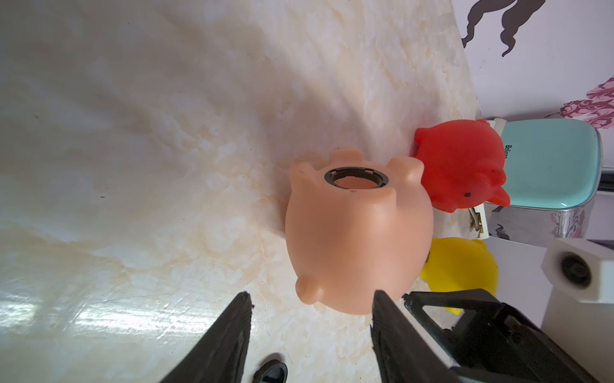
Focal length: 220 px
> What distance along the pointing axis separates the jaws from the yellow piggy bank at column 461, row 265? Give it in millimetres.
190 mm
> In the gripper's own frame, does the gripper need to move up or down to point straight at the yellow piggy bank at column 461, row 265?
down
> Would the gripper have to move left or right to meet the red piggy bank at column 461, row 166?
right
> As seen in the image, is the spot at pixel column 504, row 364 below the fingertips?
yes
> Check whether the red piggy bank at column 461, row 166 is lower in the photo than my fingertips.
no
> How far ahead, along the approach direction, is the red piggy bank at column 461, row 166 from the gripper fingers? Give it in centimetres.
17.7 cm
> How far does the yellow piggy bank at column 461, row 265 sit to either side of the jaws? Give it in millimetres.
right by 244 mm
